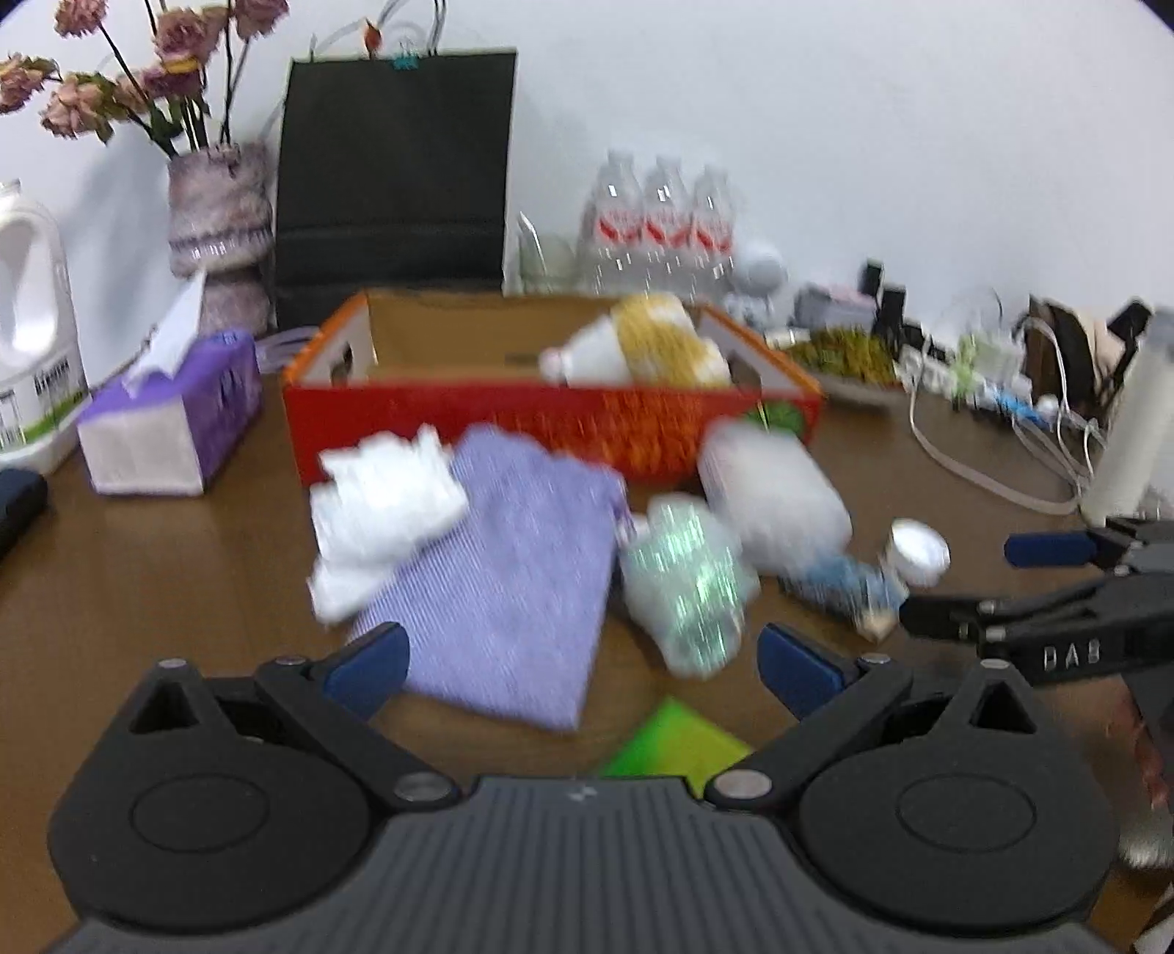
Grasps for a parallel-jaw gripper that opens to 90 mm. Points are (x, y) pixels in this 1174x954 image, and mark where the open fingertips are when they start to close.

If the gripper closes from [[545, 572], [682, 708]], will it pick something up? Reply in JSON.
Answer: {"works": false, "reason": "misses"}

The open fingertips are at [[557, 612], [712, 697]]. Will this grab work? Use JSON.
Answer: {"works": false, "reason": "misses"}

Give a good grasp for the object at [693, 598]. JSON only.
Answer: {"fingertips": [[610, 559], [753, 631]]}

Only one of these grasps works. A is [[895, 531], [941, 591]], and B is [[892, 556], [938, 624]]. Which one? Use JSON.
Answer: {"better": "A", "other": "finger_hits_object"}

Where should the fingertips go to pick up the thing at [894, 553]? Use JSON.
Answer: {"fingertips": [[871, 536], [953, 583]]}

